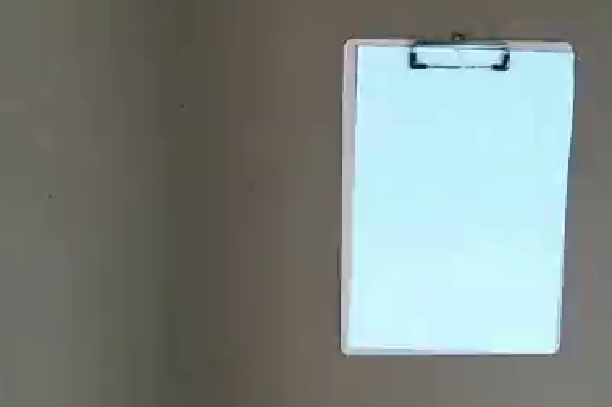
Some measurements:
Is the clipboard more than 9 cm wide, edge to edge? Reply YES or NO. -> YES
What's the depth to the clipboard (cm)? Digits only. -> 60.6
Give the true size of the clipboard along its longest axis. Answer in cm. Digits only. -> 31.3
